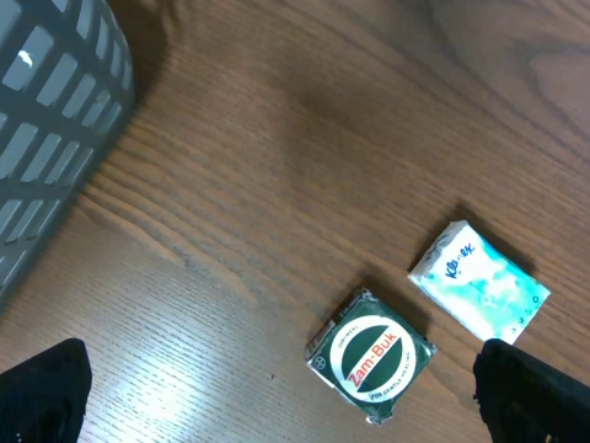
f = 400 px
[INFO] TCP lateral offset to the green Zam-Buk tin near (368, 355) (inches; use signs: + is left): -2.3
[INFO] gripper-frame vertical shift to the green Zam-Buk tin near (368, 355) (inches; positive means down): 4.7
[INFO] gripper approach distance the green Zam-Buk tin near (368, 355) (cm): 12.5
